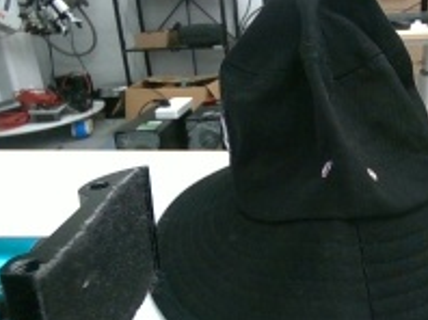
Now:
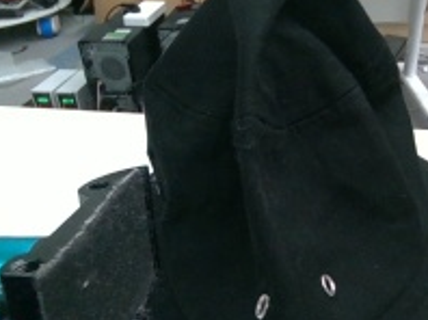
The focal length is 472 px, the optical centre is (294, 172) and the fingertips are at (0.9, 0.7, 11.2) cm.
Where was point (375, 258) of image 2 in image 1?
[406, 173]
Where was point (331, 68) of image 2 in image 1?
[362, 39]
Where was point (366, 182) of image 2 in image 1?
[394, 121]
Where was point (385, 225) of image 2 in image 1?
[412, 155]
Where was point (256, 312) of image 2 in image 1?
[321, 173]
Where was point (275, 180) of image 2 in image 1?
[333, 102]
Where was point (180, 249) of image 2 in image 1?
[252, 179]
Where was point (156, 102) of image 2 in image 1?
[229, 77]
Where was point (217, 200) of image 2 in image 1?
[282, 132]
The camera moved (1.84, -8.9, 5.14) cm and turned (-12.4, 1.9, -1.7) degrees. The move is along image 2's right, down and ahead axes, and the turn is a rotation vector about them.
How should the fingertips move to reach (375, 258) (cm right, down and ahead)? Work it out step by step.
Same point in image 1: (406, 173)
Lens distortion: small
With the camera's turn undone = (406, 173) rotated by (12.4, -1.9, 1.7) degrees = (393, 73)
Shift in y = 73 − 258 = -185 px
Pixels from centre = 73 − 172 = -99 px
Depth = (focal length × move down − pixels from centre × move ahead) ÷ shift = (472 × (-8.9) − (-99) × 5.14) ÷ (-185) = (-4200.8 − (-508.86)) ÷ (-185) = -3691.94 ÷ (-185) = 20.0 cm
Right of the camera = (x − centre x) × depth ÷ focal length = (375 − 294) × 20.0 ÷ 472 = 3.4 cm
Down from the camera = (y − centre y) × depth ÷ focal length = (258 − 172) × 20.0 ÷ 472 = 3.6 cm
From the fingertips = (right, down, depth) − fingertips = (3.4, 3.6, 20.0) − (0.9, 0.7, 11.2) = (2.5, 2.9, 8.8) cm
If I closed now, would that point be between the fingertips? no
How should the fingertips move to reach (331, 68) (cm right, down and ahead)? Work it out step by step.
Same point in image 1: (362, 39)
Lens distortion: small
With the camera's turn undone = (362, 39) rotated by (12.4, -1.9, 1.7) degrees = (357, -77)
Shift in y = -77 − 68 = -145 px
Pixels from centre = -77 − 172 = -249 px
Depth = (focal length × move down − pixels from centre × move ahead) ÷ shift = (472 × (-8.9) − (-249) × 5.14) ÷ (-145) = (-4200.8 − (-1279.86)) ÷ (-145) = -2920.94 ÷ (-145) = 20.1 cm
Right of the camera = (x − centre x) × depth ÷ focal length = (331 − 294) × 20.1 ÷ 472 = 1.6 cm
Down from the camera = (y − centre y) × depth ÷ focal length = (68 − 172) × 20.1 ÷ 472 = -4.4 cm
From the fingertips = (right, down, depth) − fingertips = (1.6, -4.4, 20.1) − (0.9, 0.7, 11.2) = (0.7, -5.1, 8.9) cm
If I closed now, would that point be between the fingertips? no
